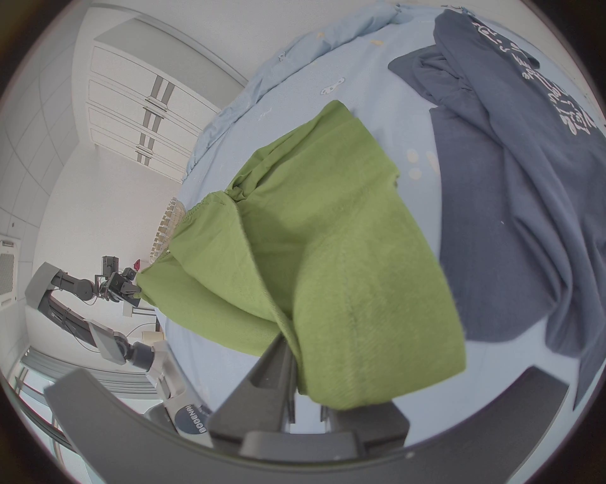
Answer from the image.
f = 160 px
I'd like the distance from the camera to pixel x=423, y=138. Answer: 10.6 centimetres
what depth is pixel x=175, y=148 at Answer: 136.0 centimetres
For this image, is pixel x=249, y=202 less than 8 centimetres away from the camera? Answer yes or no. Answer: no
